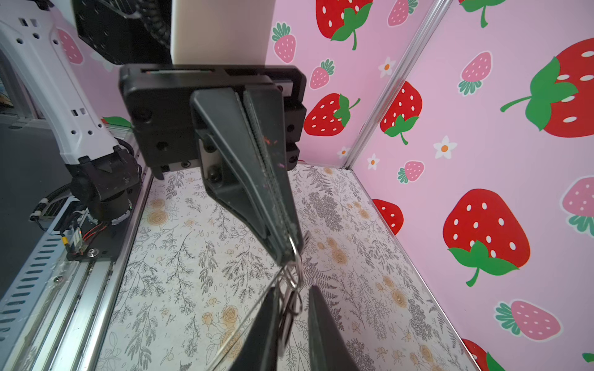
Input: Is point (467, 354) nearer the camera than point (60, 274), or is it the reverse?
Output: point (60, 274)
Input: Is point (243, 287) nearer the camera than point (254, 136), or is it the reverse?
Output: point (254, 136)
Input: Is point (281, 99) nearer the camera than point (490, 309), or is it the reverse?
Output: point (281, 99)
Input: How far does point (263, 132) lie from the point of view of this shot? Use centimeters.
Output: about 9.7 centimetres
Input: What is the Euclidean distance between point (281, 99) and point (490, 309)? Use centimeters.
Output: about 67.5 centimetres
